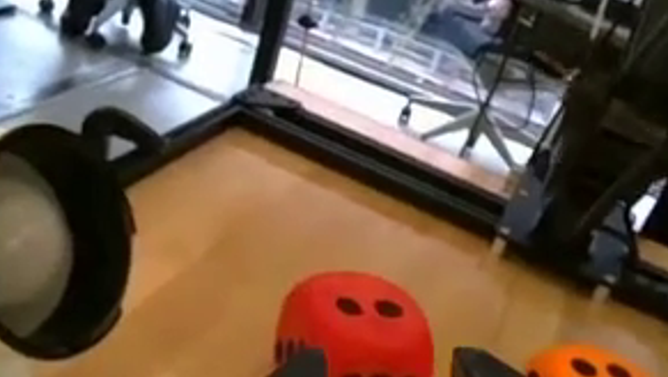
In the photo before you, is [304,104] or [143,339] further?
[304,104]

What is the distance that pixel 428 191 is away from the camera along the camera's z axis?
864mm

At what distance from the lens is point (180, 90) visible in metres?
3.357

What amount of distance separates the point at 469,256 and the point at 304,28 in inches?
122.88

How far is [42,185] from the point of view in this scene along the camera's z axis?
0.388 m

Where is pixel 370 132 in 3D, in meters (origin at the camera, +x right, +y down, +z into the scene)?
(0.046, -0.069, 0.958)

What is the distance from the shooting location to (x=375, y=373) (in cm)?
46.3

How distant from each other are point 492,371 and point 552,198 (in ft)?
2.492

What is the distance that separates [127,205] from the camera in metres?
0.403

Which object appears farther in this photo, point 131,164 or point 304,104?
point 304,104

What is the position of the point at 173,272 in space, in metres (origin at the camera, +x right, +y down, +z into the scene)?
(-0.135, 0.071, 0.615)

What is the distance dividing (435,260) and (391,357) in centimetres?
30.1

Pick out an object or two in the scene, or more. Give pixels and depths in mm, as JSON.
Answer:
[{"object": "red die", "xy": [354, 357], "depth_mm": 457}]

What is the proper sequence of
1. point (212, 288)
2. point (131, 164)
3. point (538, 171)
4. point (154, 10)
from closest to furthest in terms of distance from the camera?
point (212, 288) → point (131, 164) → point (538, 171) → point (154, 10)

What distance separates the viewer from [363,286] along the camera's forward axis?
509 millimetres

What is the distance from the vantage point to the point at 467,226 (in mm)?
843

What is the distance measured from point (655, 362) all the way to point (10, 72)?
9.828 feet

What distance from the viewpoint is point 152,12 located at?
3449 millimetres
